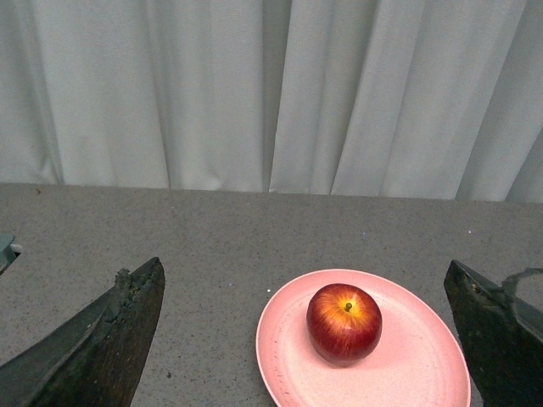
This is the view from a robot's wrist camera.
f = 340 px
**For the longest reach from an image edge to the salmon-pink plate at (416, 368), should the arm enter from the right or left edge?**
Left.

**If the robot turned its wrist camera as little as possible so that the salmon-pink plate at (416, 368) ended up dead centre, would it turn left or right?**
Right.

